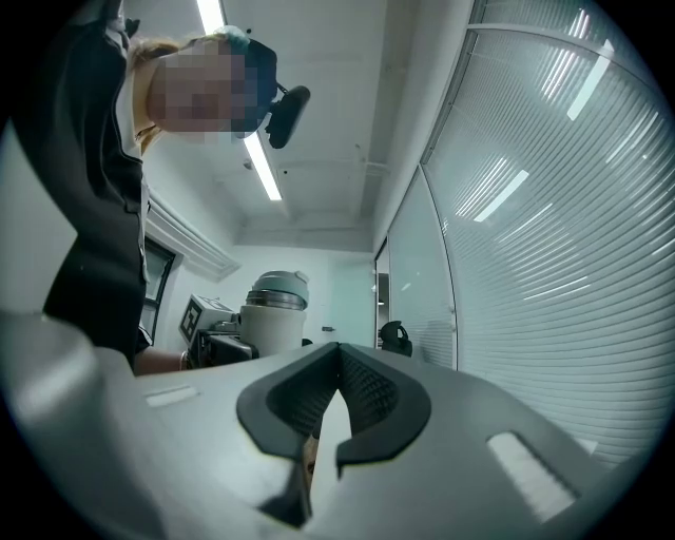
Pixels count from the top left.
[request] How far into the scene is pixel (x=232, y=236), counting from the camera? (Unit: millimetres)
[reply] 3038mm.
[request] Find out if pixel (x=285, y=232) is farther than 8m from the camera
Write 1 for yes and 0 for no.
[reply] 0
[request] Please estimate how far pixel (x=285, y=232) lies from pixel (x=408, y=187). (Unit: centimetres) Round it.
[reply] 258cm.
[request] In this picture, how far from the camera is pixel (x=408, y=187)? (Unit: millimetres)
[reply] 1376mm.
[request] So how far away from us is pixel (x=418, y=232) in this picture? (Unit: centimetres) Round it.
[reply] 121cm.
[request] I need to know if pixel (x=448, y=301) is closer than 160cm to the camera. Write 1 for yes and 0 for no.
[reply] 1
